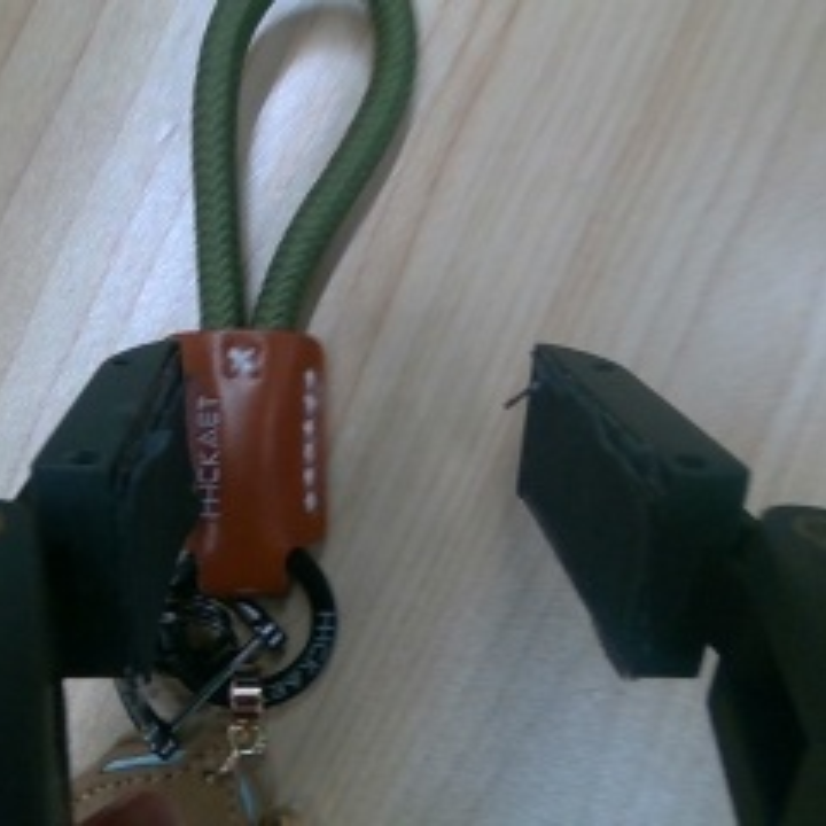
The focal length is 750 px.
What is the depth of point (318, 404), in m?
0.114
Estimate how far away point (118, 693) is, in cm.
11.7
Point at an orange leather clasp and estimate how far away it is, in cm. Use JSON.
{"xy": [252, 369], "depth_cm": 10.9}
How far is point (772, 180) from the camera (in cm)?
12.3
